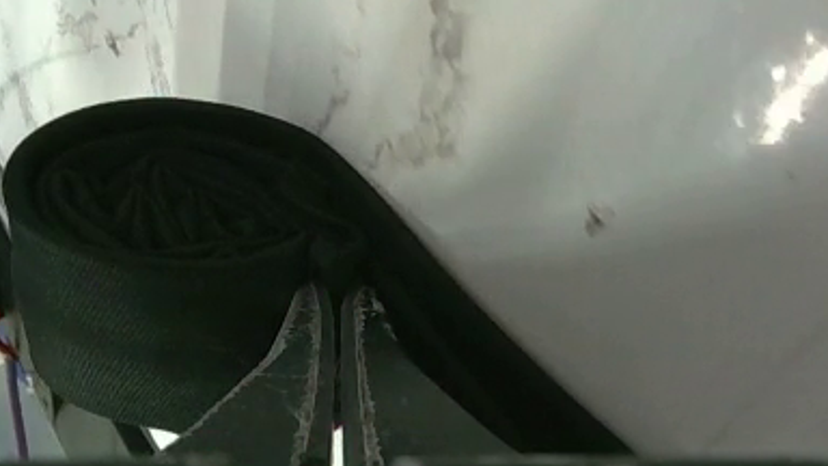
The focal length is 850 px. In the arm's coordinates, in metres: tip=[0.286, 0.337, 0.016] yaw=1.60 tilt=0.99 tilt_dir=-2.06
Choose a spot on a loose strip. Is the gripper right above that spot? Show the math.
Loose strip: pixel (499, 361)
Where the gripper would land: (342, 307)
Offset right in the image: about 0.031 m
Offset up in the image: about 0.004 m
Image right, in the arm's axes = (cos(yaw), sin(yaw)) = (cos(1.60), sin(1.60)) = (-0.029, 1.000)
Image up, in the arm's axes = (-sin(yaw), cos(yaw)) = (-1.000, -0.029)
Move = offset right * image right + offset up * image up = 0.031 * (-0.029, 1.000) + 0.004 * (-1.000, -0.029) = (-0.005, 0.031) m
Target = tip + move = (0.286, 0.337) + (-0.005, 0.031) = (0.281, 0.368) m
Length of the move = sqrt((-0.005)^2 + 0.031^2) = 0.031 m
Lined up (within 0.02 m)? 0.031 >= 0.02, so no
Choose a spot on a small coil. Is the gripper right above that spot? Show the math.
Small coil: pixel (154, 240)
Where the gripper would land: (342, 307)
Offset right in the image: about -0.020 m
Offset up in the image: about 0.014 m
Image right, in the arm's axes = (cos(yaw), sin(yaw)) = (cos(1.60), sin(1.60)) = (-0.029, 1.000)
Image up, in the arm's axes = (-sin(yaw), cos(yaw)) = (-1.000, -0.029)
Move = offset right * image right + offset up * image up = -0.020 * (-0.029, 1.000) + 0.014 * (-1.000, -0.029) = (-0.013, -0.020) m
Target = tip + move = (0.286, 0.337) + (-0.013, -0.020) = (0.273, 0.317) m
Length of the move = sqrt((-0.013)^2 + (-0.020)^2) = 0.024 m
Lined up (within 0.02 m)? 0.024 >= 0.02, so no
